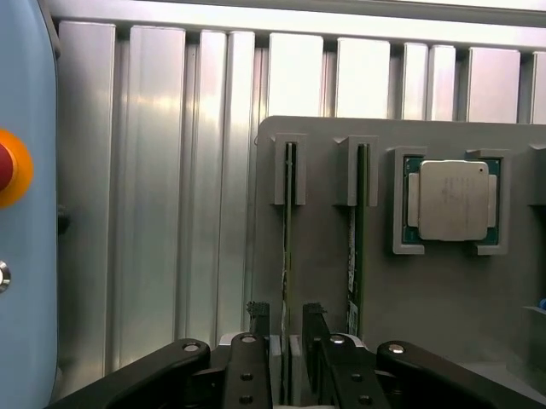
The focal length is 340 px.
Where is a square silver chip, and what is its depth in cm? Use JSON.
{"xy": [452, 200], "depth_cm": 17.8}
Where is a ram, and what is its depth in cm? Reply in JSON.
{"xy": [287, 247], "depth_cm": 17.0}
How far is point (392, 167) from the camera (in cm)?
18.3
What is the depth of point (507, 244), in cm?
18.3
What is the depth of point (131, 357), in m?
0.20
